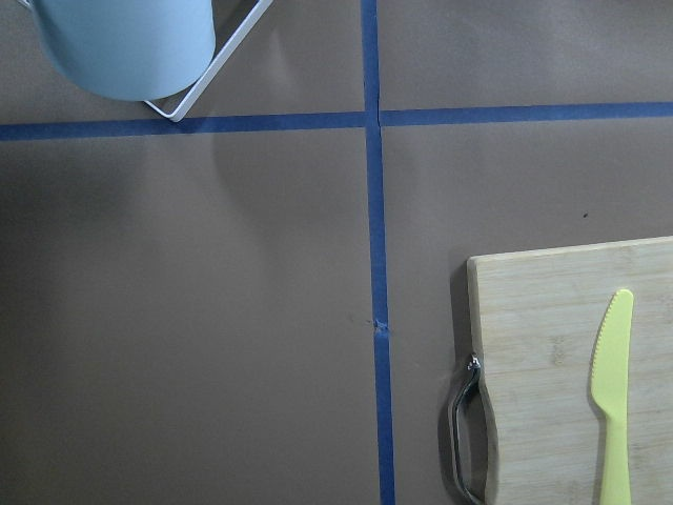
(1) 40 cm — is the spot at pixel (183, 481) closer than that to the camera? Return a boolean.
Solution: true
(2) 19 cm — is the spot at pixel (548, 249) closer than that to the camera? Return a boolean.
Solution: false
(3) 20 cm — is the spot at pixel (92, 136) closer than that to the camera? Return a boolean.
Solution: false
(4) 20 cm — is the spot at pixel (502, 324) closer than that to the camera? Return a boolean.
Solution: false
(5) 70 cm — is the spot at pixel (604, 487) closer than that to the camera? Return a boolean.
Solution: true
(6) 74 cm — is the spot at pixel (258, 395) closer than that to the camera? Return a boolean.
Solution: true
